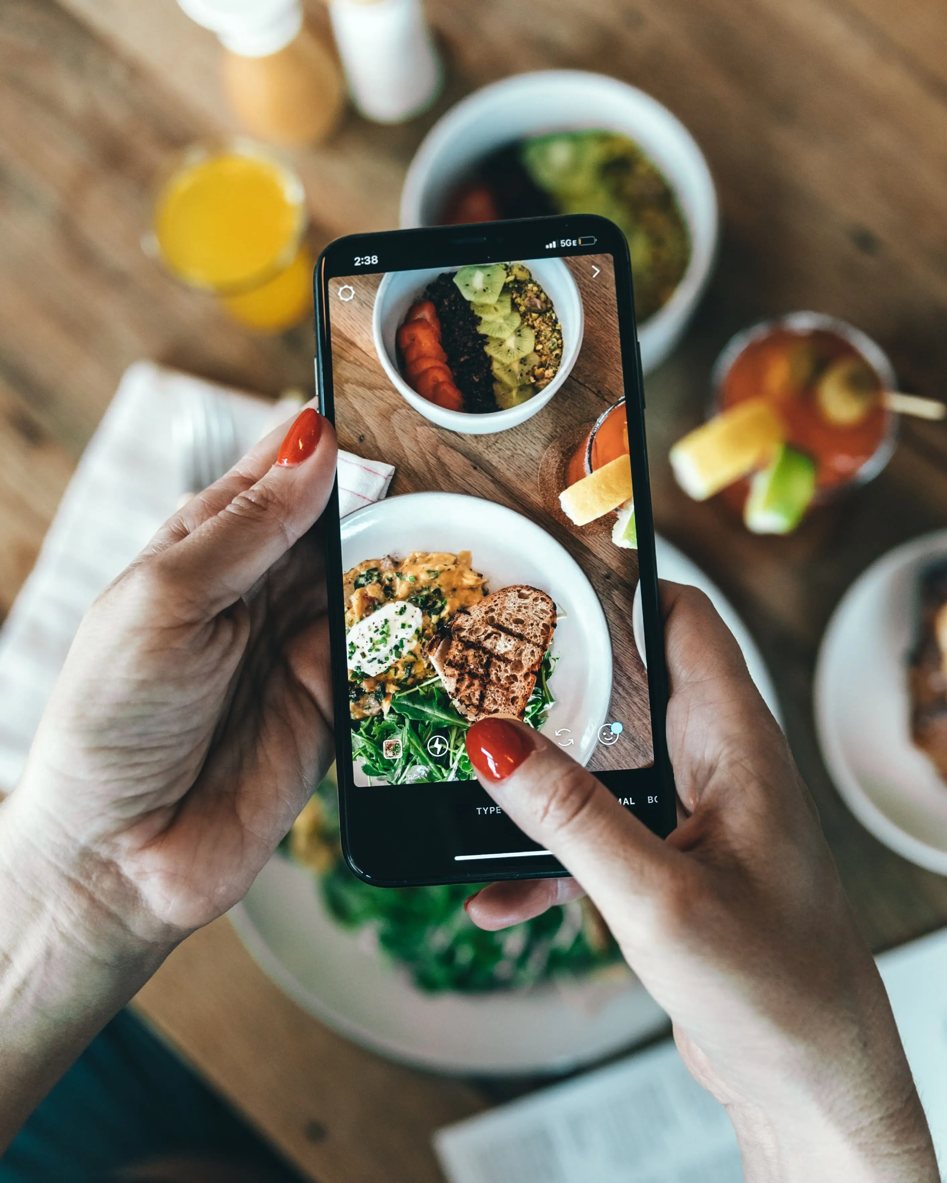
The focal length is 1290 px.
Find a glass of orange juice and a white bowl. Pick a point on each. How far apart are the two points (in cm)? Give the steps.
Glass of orange juice: at (237, 229), depth ≈ 67.3 cm
White bowl: at (570, 115), depth ≈ 62.6 cm
Offset in the image plane ≈ 17.6 cm
Depth offset = 67.3 − 62.6 = 4.7 cm
Distance = √(offset in the image plane² + depth offset²) = √(17.6² + 4.7²) = 18.2 cm
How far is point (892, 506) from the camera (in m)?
0.658
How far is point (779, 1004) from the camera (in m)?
0.456
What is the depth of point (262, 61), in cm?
64.3
